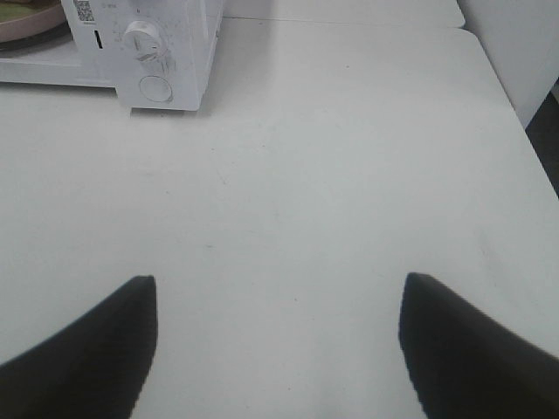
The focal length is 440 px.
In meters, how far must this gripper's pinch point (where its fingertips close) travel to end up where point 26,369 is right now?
0.06

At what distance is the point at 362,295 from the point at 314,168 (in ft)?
0.52

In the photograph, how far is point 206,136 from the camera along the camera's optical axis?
51.2cm

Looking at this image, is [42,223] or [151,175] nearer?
[42,223]

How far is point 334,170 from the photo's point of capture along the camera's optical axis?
19.09 inches

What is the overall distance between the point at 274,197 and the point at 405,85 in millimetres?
269

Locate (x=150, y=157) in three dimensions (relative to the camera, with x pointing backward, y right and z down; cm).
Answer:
(-48.7, -14.3, -4.0)

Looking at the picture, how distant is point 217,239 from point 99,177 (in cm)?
15.2

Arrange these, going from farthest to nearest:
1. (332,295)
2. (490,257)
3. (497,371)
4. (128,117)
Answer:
(128,117), (490,257), (332,295), (497,371)

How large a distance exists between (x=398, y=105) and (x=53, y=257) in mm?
431

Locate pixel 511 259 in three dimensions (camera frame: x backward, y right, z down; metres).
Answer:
(-0.420, 0.222, 0.063)

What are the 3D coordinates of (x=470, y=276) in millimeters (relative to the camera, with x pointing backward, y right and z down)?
(-406, 177, 76)

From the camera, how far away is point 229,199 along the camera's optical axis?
45.1 cm

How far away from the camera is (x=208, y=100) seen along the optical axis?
554 millimetres

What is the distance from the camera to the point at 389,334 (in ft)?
1.20

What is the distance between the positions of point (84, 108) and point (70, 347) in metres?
0.51

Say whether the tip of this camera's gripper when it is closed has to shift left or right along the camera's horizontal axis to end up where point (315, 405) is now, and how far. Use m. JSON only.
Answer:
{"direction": "right", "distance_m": 0.027}

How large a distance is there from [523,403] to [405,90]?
0.56 metres

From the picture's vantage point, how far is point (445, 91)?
589mm

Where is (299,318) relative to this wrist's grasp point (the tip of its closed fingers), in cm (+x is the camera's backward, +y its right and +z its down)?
(-25.1, 1.7, 7.5)

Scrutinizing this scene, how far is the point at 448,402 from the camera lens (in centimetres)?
9.5

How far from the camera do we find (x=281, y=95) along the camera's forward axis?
56.8 centimetres

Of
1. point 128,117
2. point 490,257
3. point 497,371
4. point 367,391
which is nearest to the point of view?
point 497,371

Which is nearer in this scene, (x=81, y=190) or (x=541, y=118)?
(x=81, y=190)

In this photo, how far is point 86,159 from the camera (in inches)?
18.93

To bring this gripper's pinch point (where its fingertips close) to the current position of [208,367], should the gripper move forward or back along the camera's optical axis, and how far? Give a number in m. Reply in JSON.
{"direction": "forward", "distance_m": 0.222}

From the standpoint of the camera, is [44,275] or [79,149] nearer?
[44,275]
